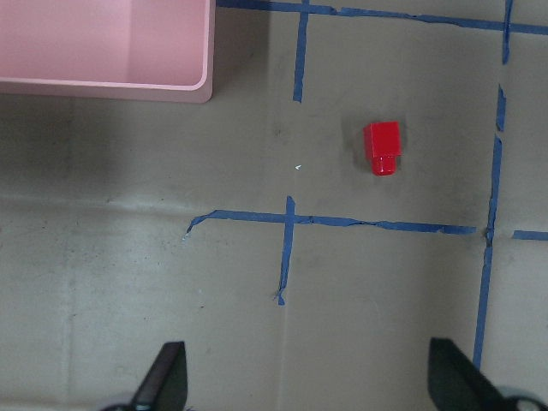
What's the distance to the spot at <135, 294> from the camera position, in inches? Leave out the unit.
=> 18.1
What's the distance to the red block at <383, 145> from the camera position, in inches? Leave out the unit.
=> 16.8
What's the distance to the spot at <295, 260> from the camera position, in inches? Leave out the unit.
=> 18.3
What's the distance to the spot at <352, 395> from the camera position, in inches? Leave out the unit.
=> 18.7
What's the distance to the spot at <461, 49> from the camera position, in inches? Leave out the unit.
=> 18.0
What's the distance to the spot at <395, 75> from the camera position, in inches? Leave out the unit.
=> 18.0
